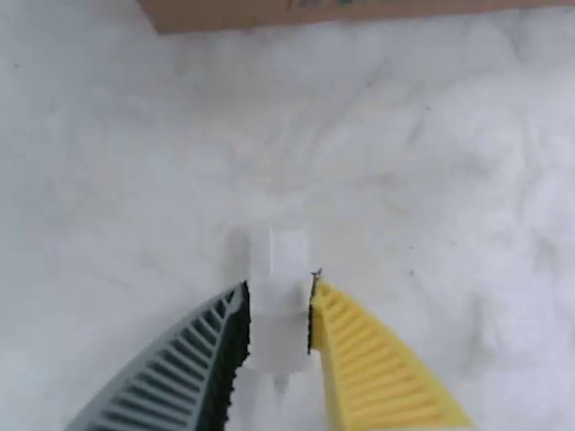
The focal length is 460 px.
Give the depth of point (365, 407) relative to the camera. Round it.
8cm
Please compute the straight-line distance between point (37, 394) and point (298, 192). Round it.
10cm
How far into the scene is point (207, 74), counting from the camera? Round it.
14cm
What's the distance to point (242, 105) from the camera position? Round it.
14cm
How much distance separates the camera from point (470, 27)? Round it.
15cm
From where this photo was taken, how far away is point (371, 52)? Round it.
14cm
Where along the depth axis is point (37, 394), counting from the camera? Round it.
14cm
